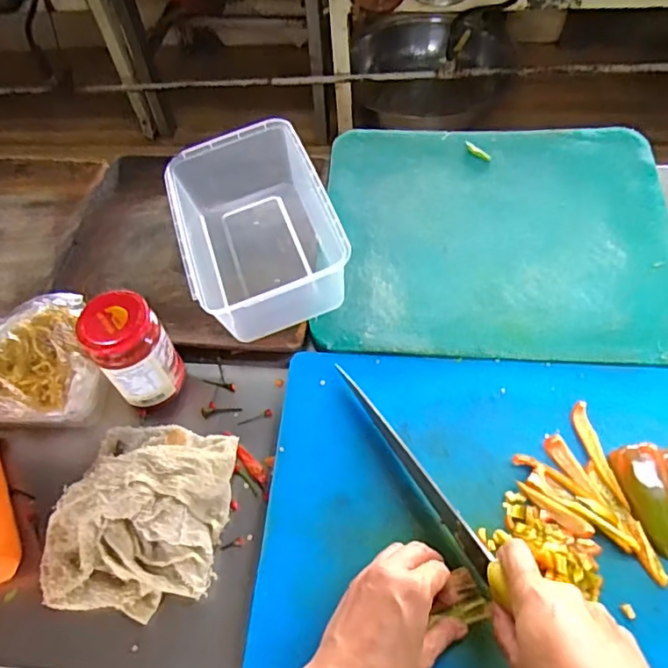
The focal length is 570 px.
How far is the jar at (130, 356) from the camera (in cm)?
55.3
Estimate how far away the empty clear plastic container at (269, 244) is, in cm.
63.5
